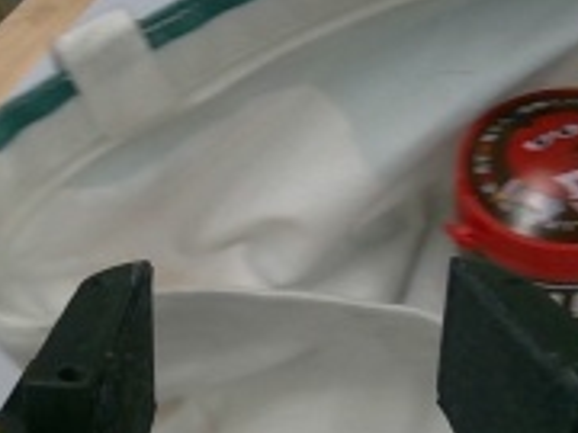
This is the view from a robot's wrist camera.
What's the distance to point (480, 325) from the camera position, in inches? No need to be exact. 4 in.
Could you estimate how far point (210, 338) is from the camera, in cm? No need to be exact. 17 cm.
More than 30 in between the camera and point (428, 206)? No.
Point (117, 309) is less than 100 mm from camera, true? Yes.
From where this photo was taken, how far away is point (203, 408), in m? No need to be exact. 0.21 m.
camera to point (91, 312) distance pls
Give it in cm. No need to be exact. 8 cm.
